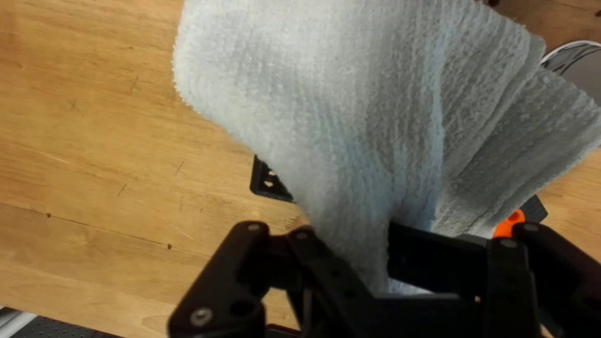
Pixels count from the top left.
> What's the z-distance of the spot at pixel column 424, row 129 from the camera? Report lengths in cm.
12.7 centimetres.
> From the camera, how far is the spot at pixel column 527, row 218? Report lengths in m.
0.303 metres.
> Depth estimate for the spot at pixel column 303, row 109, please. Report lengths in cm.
12.8 centimetres.
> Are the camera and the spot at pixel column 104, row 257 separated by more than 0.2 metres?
Yes.
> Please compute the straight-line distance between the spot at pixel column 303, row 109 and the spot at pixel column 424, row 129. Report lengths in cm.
4.6 centimetres.
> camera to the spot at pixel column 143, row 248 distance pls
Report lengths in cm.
37.5 centimetres.
